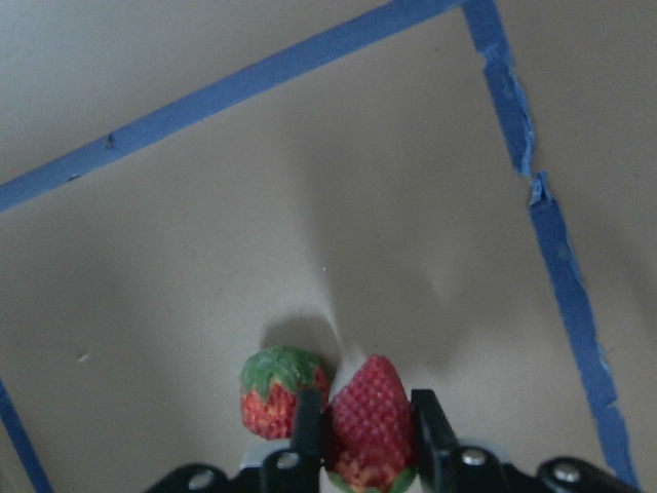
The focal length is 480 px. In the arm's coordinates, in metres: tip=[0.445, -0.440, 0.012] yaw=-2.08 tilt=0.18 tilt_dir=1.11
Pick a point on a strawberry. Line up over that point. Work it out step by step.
Strawberry: pixel (371, 454)
Spot straight below the gripper: (366, 419)
Gap right in the image ≈ 0.006 m
Gap up in the image ≈ 0.008 m (measured in the arm's xy plane; from this camera angle, the point appears below the landing spot)
Image right, in the arm's axes = (cos(yaw), sin(yaw)) = (cos(-2.08), sin(-2.08)) = (-0.487, -0.873)
Image up, in the arm's axes = (-sin(yaw), cos(yaw)) = (0.873, -0.487)
Move = gap right × image right + gap up × image up = 0.006 × (-0.487, -0.873) + 0.008 × (0.873, -0.487) = (0.004, -0.009) m
Goal = tip + move = (0.445, -0.440) + (0.004, -0.009) = (0.449, -0.449) m
Distance to move = √(0.004² + (-0.009)²) = 0.010 m
Lined up to begin with (within 0.02 m)? 0.010 < 0.02, so yes
